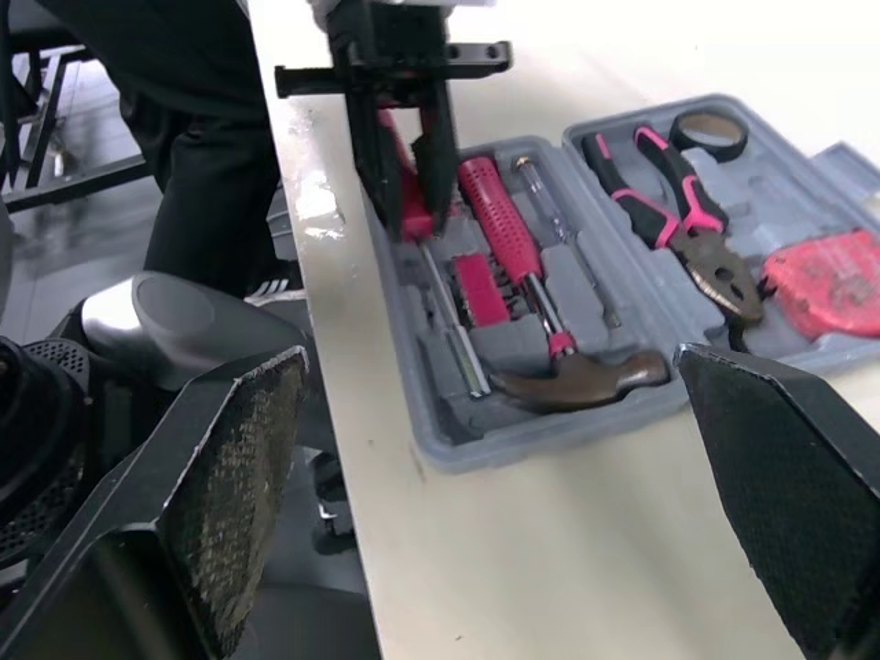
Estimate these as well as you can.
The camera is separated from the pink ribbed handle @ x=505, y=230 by 283 millimeters.
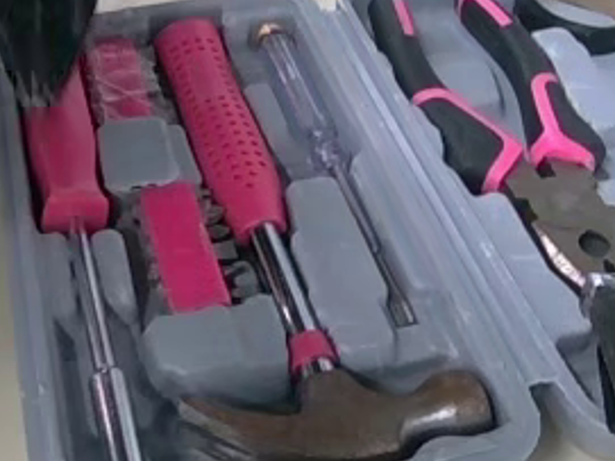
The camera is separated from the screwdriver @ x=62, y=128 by 269 millimeters.
